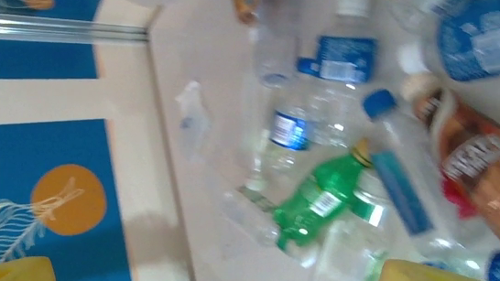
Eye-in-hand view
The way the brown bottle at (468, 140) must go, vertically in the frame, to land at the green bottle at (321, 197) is down.
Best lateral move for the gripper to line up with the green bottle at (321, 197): right.
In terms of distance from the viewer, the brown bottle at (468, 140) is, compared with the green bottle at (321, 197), closer.
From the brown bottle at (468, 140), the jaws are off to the left as seen in the photo.
